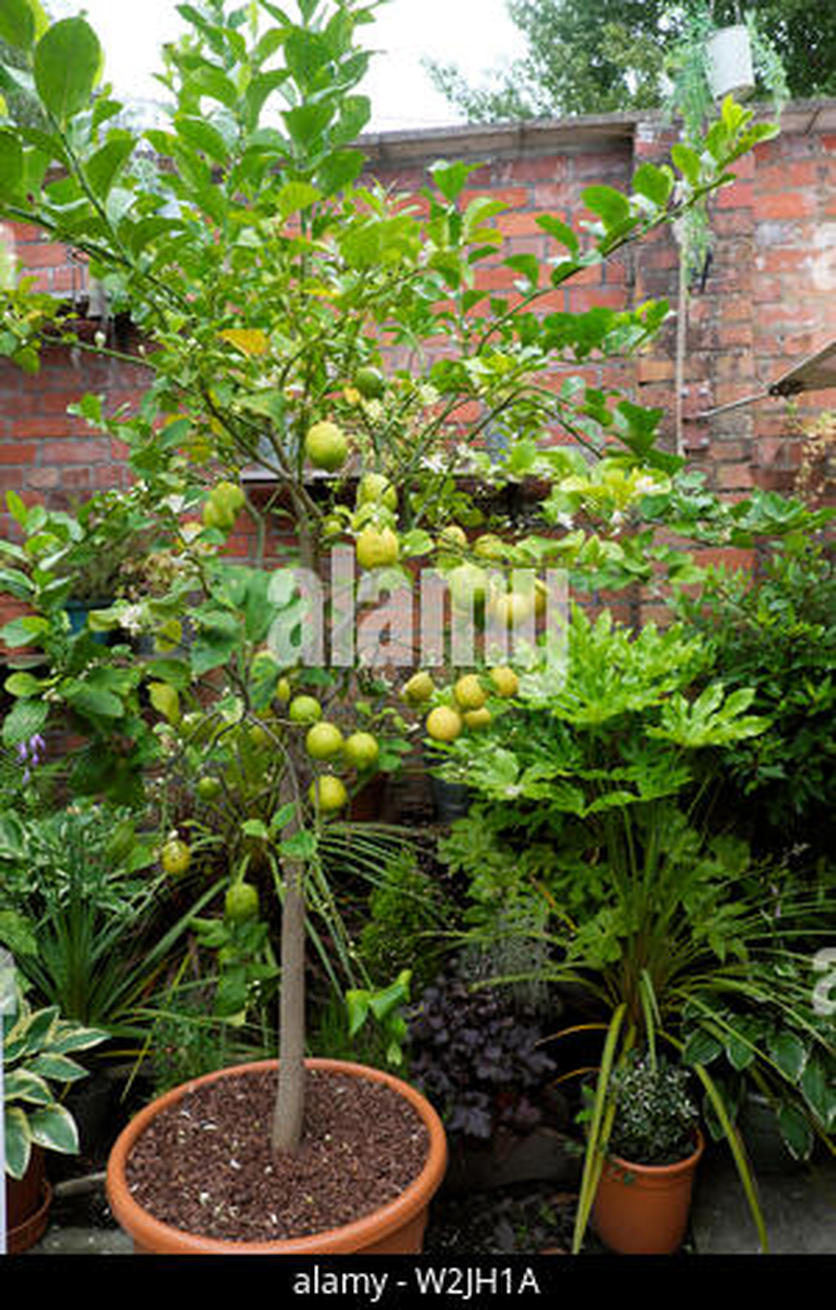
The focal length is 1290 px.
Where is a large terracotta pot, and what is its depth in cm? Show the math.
Pixel: (333, 1241)
Opposite edges: (107, 1191), (441, 1180)
Apparent span = √((441 - 107)² + (1191 - 1180)²) = 334 px
Physical span ≈ 43.0 cm
Depth = focal length · physical span / apparent span = 1290 · 43.0 / 334 = 166.1 cm
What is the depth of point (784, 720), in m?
2.497
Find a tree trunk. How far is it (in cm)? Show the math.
Pixel: (293, 943)
Opposite edges: (288, 1149), (293, 497)
Apparent span = √((293 - 288)² + (1149 - 497)²) = 652 px
Physical span ≈ 91.5 cm
Depth = focal length · physical span / apparent span = 1290 · 91.5 / 652 = 181.0 cm
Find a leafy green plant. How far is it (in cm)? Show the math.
Pixel: (653, 1110)
Opposite edges: (645, 1052), (659, 1163)
Apparent span = √((659 - 645)² + (1163 - 1052)²) = 112 px
Physical span ≈ 19.1 cm
Depth = focal length · physical span / apparent span = 1290 · 19.1 / 112 = 220.0 cm
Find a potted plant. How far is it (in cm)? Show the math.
Pixel: (647, 1158)
Opposite edges: (639, 1252), (653, 1052)
Apparent span = √((653 - 639)² + (1252 - 1052)²) = 200 px
Physical span ≈ 34.0 cm
Depth = focal length · physical span / apparent span = 1290 · 34.0 / 200 = 219.3 cm
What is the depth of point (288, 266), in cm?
145.0
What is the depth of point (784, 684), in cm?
251.2
